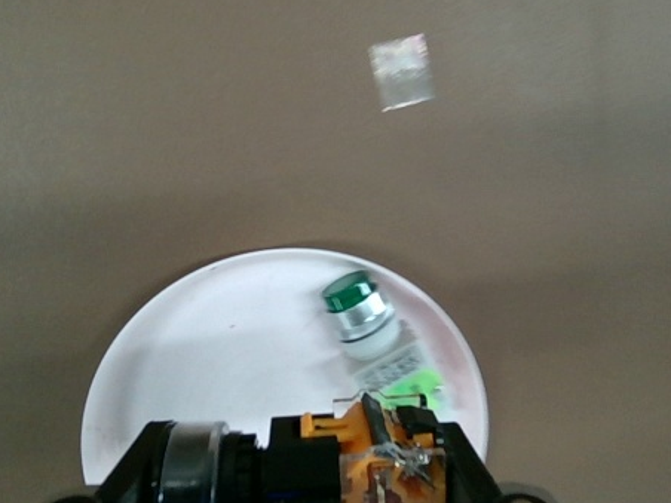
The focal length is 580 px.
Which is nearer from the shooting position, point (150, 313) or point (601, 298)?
point (150, 313)

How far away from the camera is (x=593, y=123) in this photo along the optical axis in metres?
0.272

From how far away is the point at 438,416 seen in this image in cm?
27.7

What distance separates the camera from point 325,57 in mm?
252

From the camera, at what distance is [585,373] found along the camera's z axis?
297 mm

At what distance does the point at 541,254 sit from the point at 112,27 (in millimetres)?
223

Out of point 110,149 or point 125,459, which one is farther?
point 110,149

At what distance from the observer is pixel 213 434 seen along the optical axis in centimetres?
13.6

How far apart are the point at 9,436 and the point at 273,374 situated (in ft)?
0.409

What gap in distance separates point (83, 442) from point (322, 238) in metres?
0.139

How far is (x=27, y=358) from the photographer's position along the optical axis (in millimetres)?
264

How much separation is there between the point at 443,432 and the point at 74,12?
220mm

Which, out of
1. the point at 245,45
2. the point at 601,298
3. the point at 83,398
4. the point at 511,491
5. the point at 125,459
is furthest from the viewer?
the point at 601,298

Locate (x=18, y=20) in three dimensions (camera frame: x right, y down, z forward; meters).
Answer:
(-0.132, -0.097, 0.236)

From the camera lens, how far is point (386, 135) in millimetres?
262

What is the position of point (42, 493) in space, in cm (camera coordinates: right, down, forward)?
(-13.9, 11.4, 27.7)

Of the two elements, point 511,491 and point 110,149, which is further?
point 110,149

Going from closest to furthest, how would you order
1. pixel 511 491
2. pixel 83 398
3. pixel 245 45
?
pixel 511 491
pixel 245 45
pixel 83 398

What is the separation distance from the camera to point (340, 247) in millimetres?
270

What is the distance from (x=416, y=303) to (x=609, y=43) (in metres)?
0.153

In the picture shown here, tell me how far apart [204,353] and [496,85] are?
185mm

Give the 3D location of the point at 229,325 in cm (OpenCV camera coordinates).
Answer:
(-4.9, 3.4, 26.9)

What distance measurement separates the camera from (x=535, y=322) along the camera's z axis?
0.289 metres
